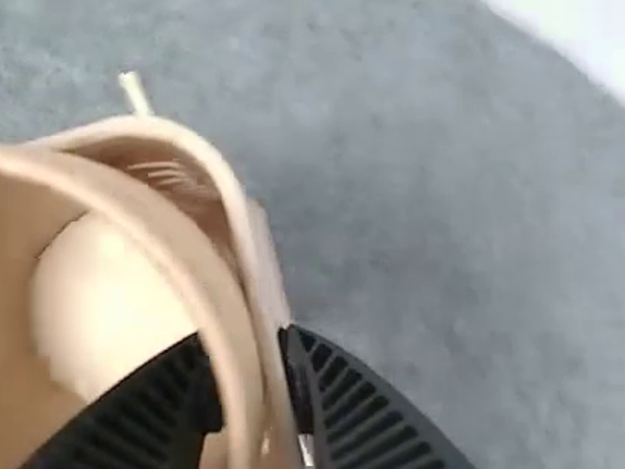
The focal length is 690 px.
1. Looking at this photo, what's the depth of the point at x=332, y=375 in mm? A rough figure will do.
The distance between the lens and the point at x=332, y=375 is 123 mm.
2. Estimate the distance from the camera to the point at x=416, y=207. [mm] A rough figure will do.
The distance between the lens and the point at x=416, y=207 is 347 mm.
3. Depth-wise, which is further back, the point at x=205, y=402 or the point at x=561, y=54?
Of the point at x=205, y=402 and the point at x=561, y=54, the one sitting further away is the point at x=561, y=54.
4. Need depth of the point at x=474, y=254 from the camera. [mm] A rough figure will do.
The distance between the camera and the point at x=474, y=254 comes out to 352 mm.
5. Depth of the point at x=315, y=89 from the viewer in mm? A rough figure will do.
The range from the camera to the point at x=315, y=89 is 343 mm.
6. what's the real distance the point at x=561, y=54 to the point at x=255, y=2
[mm] A rough figure will do.
A string stretched from the point at x=561, y=54 to the point at x=255, y=2 would measure 179 mm.
7. Please tell me the depth of the point at x=255, y=2 as seen from the camera. [mm] A rough figure will do.
The distance from the camera to the point at x=255, y=2 is 345 mm.
